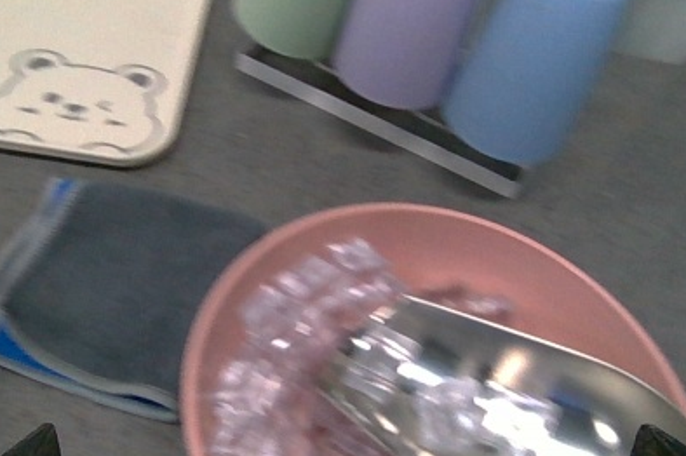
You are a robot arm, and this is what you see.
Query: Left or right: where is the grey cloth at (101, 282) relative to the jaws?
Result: Left.
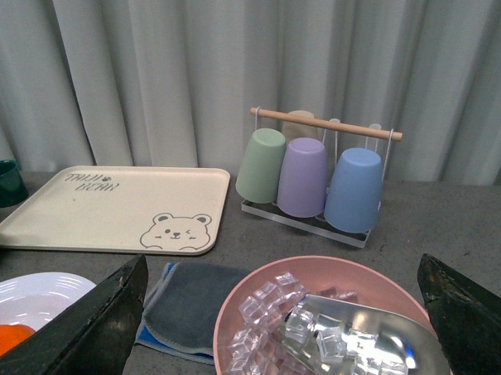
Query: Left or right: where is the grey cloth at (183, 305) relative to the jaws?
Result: Left.
